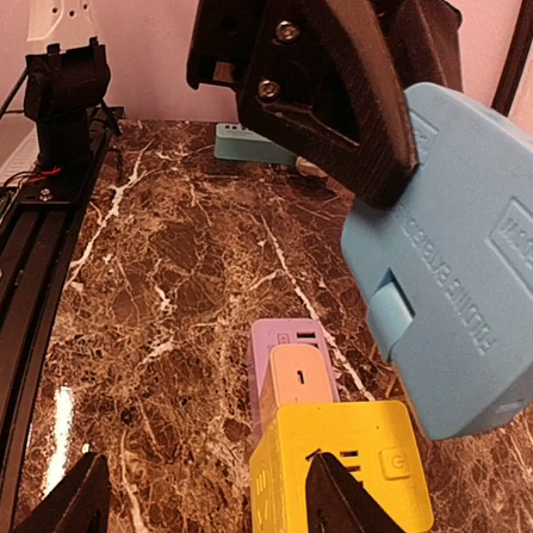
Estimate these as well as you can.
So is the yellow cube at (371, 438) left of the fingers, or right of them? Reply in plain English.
Right, I think.

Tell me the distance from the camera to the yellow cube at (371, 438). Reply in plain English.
It's 142 mm away.

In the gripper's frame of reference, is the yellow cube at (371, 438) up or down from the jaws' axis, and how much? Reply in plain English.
It's 35 mm down in the gripper's frame.

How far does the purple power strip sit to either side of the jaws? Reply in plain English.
Roughly 62 mm right.

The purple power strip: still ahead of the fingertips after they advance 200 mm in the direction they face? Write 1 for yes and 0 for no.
0

